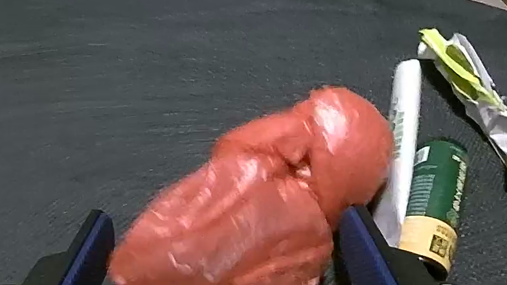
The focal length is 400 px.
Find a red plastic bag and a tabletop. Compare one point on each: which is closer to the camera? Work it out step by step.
Red plastic bag: pixel (259, 212), depth ≈ 10.5 cm
Tabletop: pixel (26, 69), depth ≈ 20.8 cm
Depths: 10.5 < 20.8
Closer: red plastic bag
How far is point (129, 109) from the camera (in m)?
0.182
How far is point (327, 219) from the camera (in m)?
0.113
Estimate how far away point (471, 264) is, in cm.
12.0
